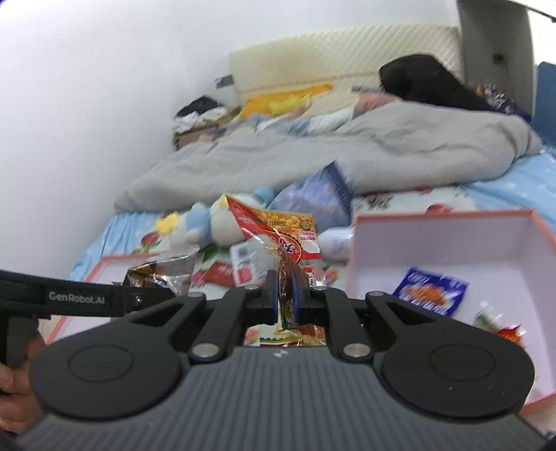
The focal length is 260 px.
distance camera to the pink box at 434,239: 14.7 inches
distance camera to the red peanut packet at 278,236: 6.2 inches
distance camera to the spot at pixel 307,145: 32.8 inches
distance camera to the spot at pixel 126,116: 53.8 inches
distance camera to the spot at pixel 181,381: 1.7 inches
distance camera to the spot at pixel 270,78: 70.7 inches
